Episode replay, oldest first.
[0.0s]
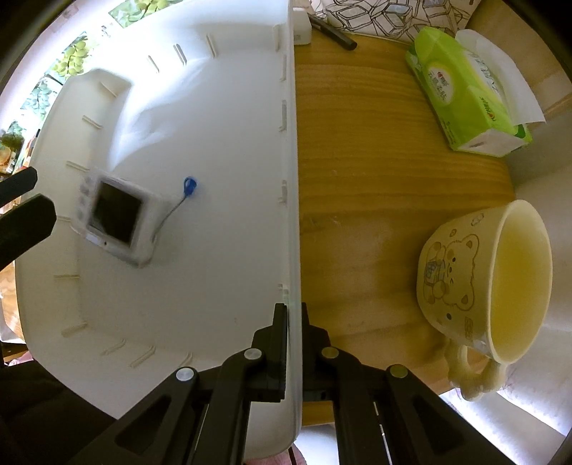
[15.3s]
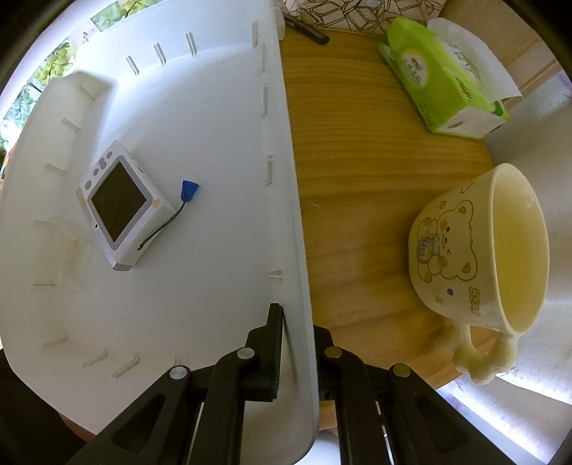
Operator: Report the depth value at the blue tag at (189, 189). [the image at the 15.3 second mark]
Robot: 0.153 m
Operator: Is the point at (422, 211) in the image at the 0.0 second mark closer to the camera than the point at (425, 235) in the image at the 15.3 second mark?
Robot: No
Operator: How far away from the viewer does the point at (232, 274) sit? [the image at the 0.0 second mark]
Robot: 0.167 m
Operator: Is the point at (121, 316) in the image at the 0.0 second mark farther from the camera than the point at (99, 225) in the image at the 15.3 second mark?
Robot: Yes
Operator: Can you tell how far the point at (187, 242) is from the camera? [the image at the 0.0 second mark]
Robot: 0.167 m
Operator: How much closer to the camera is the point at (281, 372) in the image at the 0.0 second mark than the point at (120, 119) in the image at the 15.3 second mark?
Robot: 0.086 m
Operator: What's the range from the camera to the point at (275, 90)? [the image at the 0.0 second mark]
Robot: 0.177 m
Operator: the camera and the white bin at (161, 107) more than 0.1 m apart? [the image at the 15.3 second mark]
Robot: Yes
